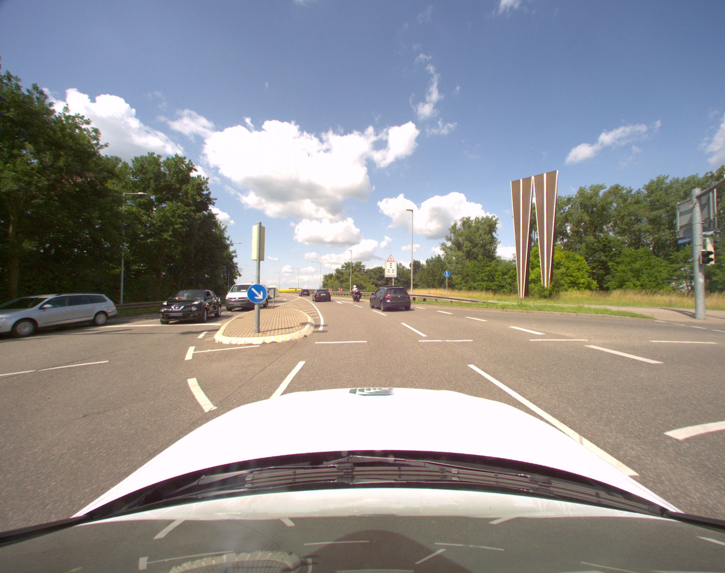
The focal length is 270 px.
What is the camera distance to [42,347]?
7418 millimetres

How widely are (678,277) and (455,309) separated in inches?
2519

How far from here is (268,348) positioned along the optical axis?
6801mm

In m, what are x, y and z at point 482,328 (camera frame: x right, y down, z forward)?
(3.90, 1.48, 9.22)

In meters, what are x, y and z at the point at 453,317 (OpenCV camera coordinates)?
(3.91, 1.48, 12.27)

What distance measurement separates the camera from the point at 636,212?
6038 centimetres

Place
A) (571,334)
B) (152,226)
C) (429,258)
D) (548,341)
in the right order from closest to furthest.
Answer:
(548,341) → (571,334) → (152,226) → (429,258)

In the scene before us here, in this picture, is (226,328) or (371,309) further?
(371,309)

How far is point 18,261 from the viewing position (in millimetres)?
14046

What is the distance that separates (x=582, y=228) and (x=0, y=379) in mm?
91499

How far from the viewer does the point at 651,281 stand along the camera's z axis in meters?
42.8

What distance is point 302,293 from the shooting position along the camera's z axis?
5382 cm

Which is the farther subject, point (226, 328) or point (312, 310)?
point (312, 310)

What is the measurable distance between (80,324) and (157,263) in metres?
15.9

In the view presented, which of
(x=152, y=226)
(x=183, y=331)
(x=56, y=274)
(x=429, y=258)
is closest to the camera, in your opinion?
(x=183, y=331)

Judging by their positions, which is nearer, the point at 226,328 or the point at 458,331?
the point at 458,331

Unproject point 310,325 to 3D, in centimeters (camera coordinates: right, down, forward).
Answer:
(-212, 149, 1001)

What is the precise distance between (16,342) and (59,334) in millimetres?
1464

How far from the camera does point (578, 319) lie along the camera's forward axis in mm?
10920

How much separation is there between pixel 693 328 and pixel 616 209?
75228mm

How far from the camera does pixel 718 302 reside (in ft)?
58.1

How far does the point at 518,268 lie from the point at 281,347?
85.4ft

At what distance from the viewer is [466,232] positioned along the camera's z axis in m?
77.7
